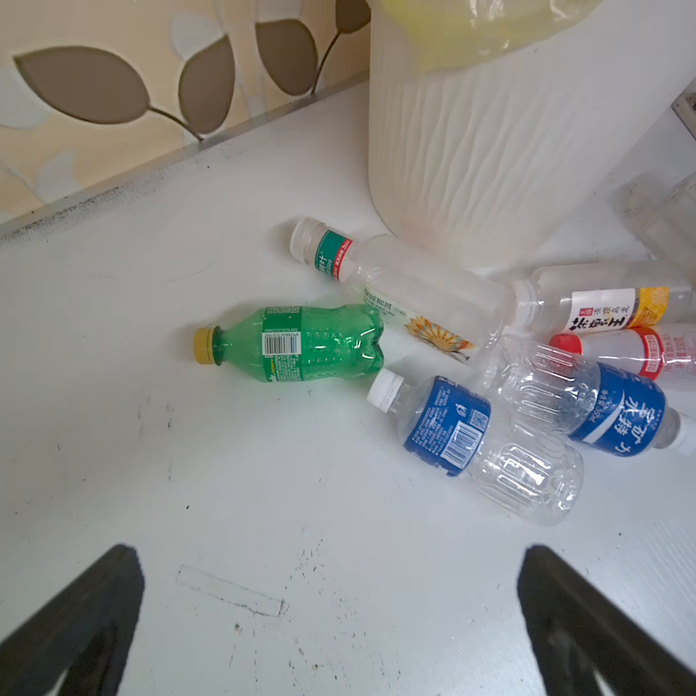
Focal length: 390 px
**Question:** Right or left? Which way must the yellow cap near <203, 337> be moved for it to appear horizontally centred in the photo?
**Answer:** right

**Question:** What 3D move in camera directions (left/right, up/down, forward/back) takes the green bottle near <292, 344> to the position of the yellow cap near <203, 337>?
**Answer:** 7.7 centimetres left, 0.6 centimetres up and 1.8 centimetres forward

